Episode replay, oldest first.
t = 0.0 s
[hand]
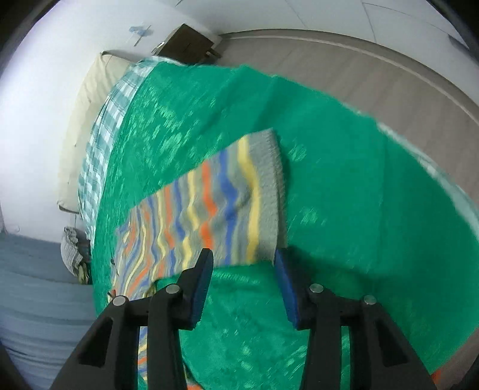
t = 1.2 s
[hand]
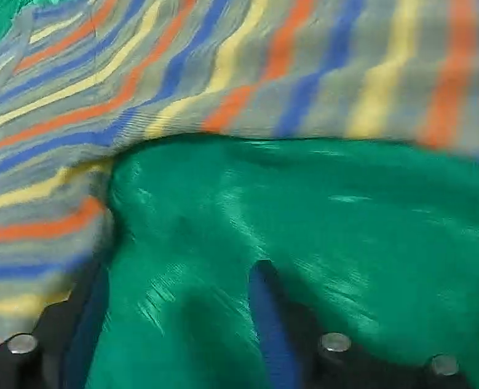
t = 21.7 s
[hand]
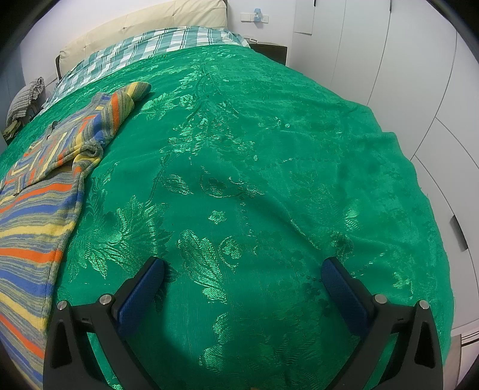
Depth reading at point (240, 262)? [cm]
11.7 cm
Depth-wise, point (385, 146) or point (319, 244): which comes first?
point (319, 244)
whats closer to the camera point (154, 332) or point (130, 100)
point (154, 332)
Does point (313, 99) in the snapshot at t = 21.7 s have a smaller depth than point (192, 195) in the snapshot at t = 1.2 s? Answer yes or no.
no
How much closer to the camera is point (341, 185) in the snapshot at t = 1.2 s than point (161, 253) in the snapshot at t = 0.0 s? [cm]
9.6 cm
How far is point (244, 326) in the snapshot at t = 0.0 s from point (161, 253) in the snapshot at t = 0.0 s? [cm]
15.2 cm
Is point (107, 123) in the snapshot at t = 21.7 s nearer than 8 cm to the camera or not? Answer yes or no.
no
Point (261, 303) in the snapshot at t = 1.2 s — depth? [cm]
10.3 cm
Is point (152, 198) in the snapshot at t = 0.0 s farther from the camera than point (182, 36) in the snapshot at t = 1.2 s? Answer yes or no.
yes
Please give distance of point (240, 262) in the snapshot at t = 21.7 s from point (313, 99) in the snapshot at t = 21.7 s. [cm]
24.8 cm
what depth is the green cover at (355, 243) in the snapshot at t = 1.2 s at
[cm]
12.8 cm
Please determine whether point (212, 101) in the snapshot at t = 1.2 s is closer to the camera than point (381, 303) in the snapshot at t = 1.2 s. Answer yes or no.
no
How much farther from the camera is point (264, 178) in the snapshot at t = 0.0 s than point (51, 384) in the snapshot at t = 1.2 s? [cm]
8.1 cm
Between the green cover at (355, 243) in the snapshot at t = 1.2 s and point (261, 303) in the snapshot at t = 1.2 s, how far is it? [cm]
4.4 cm
